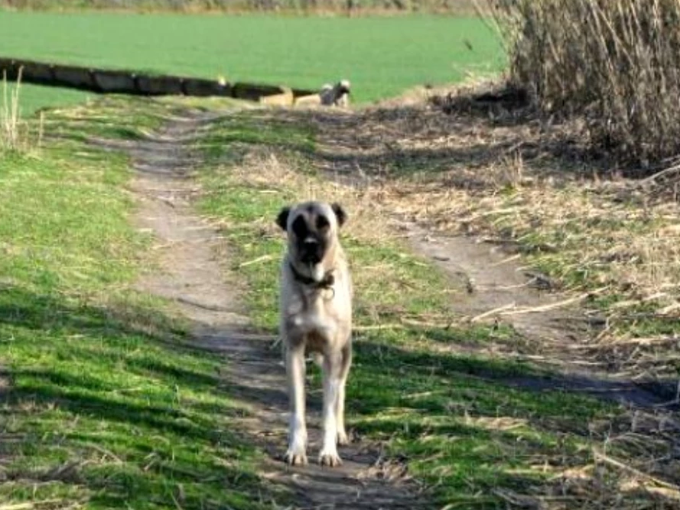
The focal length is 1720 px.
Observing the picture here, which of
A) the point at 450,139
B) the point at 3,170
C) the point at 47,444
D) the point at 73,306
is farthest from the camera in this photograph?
the point at 450,139

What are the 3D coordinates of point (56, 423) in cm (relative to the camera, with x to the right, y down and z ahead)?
(-136, 81, 831)

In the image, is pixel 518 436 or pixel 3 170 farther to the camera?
pixel 3 170

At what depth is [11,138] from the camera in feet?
65.3

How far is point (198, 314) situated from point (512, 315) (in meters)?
2.23

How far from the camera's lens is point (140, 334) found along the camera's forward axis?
10.9m

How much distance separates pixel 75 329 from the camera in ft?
35.4

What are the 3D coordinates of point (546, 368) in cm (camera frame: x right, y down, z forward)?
(126, 69, 1051)

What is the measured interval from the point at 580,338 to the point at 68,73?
31.1 meters

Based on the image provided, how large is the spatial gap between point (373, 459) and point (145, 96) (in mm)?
26847

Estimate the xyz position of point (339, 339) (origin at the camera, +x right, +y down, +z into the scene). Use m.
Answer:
(0.00, 0.41, 8.35)

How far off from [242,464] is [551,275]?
19.9 ft

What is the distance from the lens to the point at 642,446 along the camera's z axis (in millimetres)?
8467

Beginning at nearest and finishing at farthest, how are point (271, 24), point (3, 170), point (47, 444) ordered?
point (47, 444), point (3, 170), point (271, 24)

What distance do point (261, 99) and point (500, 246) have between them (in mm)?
20956

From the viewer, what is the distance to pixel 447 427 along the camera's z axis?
8674mm

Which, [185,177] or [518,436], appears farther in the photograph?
[185,177]

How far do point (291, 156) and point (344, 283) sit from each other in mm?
13288

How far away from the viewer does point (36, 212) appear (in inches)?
622

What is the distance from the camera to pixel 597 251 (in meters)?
14.1

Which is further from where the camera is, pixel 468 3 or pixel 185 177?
pixel 468 3

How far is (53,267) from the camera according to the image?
1313 centimetres

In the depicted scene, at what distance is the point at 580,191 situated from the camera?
17.4 metres
